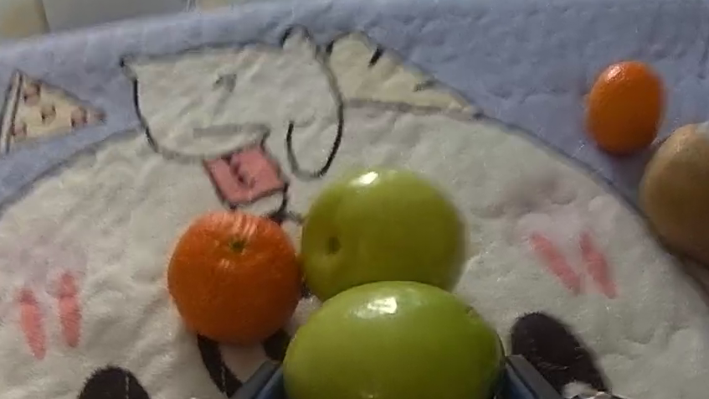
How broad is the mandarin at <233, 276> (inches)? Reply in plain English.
Around 1.6 inches across.
